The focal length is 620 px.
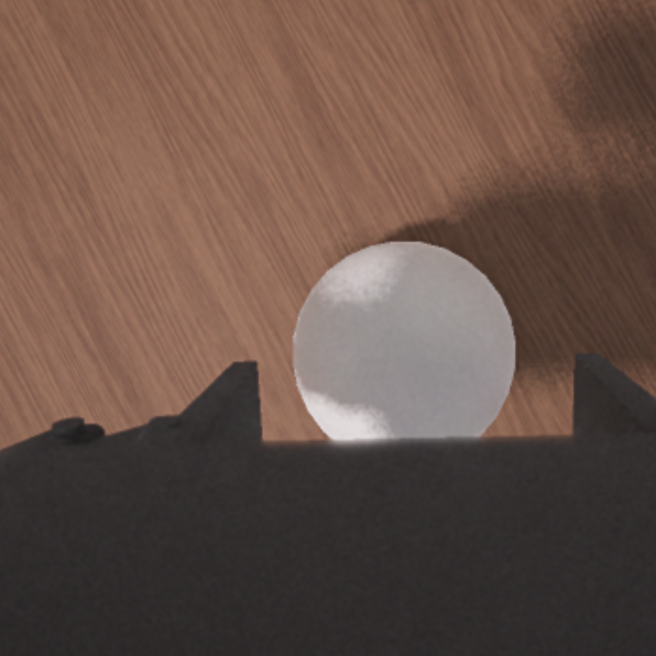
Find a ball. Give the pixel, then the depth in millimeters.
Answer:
[403,345], 155 millimeters

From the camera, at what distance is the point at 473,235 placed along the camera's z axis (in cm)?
21.4

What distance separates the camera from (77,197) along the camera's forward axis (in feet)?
0.75

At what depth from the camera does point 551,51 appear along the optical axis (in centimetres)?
20.4

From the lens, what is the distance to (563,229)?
210mm

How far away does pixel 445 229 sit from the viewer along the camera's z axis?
215 mm

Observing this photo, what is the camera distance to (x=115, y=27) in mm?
222
